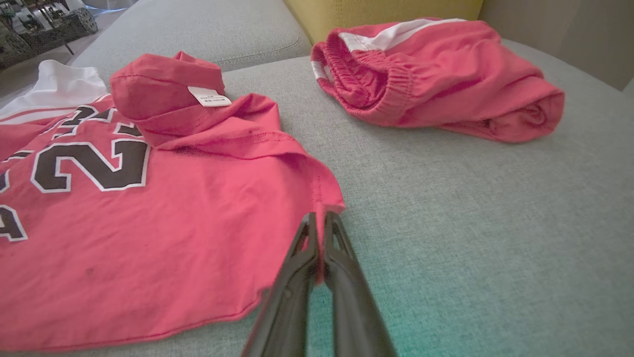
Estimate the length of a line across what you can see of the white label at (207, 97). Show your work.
Real size ≈ 2.8 cm
Edges: (193, 95), (230, 101)
Size in the image = √((230 − 193)² + (101 − 95)²) = 37 px
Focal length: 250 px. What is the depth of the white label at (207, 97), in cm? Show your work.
Depth = focal length × real size / size in the image = 250 × 2.8 / 37 = 18.9 cm
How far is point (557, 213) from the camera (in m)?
0.14
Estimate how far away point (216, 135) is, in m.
0.16
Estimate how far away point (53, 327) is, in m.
0.11
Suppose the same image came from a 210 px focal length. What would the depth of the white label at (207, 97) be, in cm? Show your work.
Depth = focal length × real size / size in the image = 210 × 2.8 / 37 = 15.9 cm
